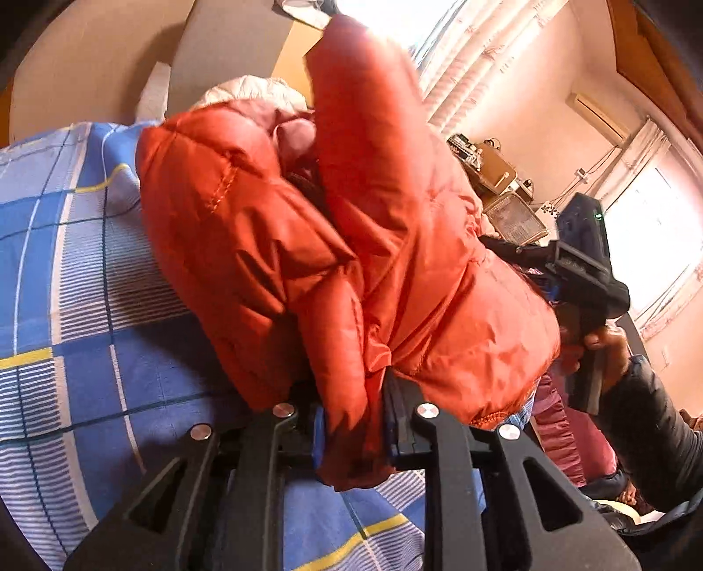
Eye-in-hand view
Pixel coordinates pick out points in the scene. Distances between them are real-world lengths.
Prompt: How far is the point at 313,219 away from the point at 464,330? Use a full sentence.
Response: Going straight from the point at 313,219 to the point at 464,330 covers 6.7 cm.

Prompt: I need to know which of the cluttered shelf located at 496,176 and the orange puffer jacket located at 351,246 is farther from the camera. Use a full sentence.
Response: Of the cluttered shelf located at 496,176 and the orange puffer jacket located at 351,246, the camera is farther from the cluttered shelf.

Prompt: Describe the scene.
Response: A puffy garment is bunched up over a bed in a bright room. A person's hand on the right grips a black handheld device, and curtains, windows and a cluttered area are visible in the background.

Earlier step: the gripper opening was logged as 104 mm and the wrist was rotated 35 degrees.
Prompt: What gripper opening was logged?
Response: 104 mm

Prompt: In this picture, how far from the camera is the point at 464,330? Use a full sentence.
Response: From the viewpoint of this photo, the point at 464,330 is 9.5 cm away.

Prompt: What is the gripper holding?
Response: The gripper is pinching part of a red-orange puffer jacket.

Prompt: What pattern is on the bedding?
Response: The bedding has a plaid pattern of crossing lines and stripes.

Prompt: For this image, determine the depth of the point at 327,207. Use a full sentence.
Response: The point at 327,207 sits 8.8 cm from the camera.

